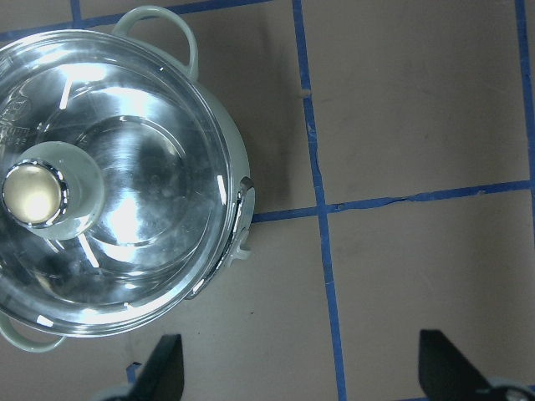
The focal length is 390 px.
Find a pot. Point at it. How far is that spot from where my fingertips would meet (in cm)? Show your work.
Where the fingertips would meet: pixel (297, 340), depth ≈ 16.0 cm
Pot: pixel (129, 191), depth ≈ 34.1 cm
Ahead = object depth - fingertip depth = 34.1 - 16.0 = 18.1 cm
Right of the fingertips ≈ -13.5 cm
Down from the fingertips ≈ -6.5 cm
Straight-line distance = sqrt(ahead^2 + right^2 + down^2) = sqrt(18.1^2 + (-13.5)^2 + (-6.5)^2) = 23.5 cm
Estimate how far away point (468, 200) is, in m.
0.43
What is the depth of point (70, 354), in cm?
46.0
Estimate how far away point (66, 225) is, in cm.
26.7
